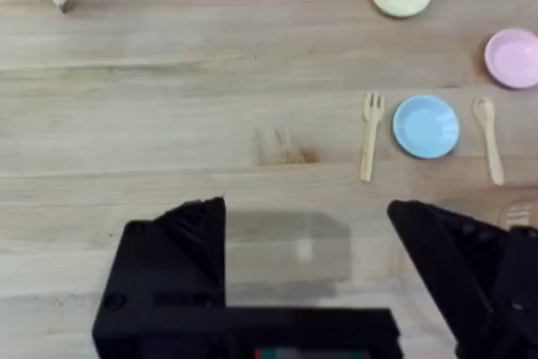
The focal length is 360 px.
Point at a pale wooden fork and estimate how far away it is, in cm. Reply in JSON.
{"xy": [374, 101], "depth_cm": 45.0}
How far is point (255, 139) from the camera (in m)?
0.44
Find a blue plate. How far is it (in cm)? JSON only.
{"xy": [424, 119], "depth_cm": 44.3}
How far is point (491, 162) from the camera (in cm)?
43.7
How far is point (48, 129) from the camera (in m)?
0.44
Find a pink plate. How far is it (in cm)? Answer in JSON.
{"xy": [515, 49], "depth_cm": 45.7}
